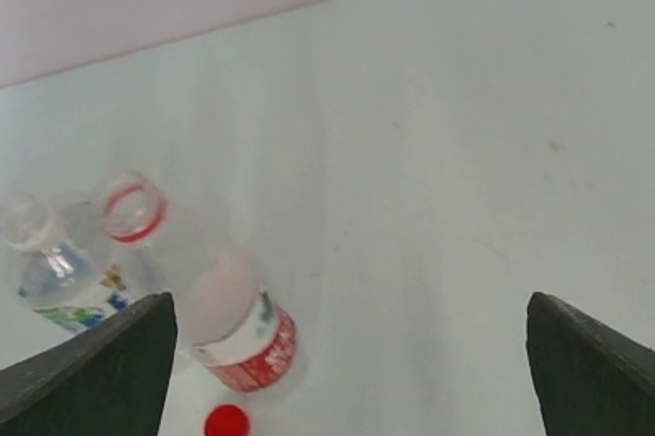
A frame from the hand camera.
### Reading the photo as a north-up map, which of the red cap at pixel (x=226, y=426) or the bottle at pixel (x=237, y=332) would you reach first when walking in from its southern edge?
the red cap

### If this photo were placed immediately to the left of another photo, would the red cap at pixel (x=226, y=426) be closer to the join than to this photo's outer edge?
no

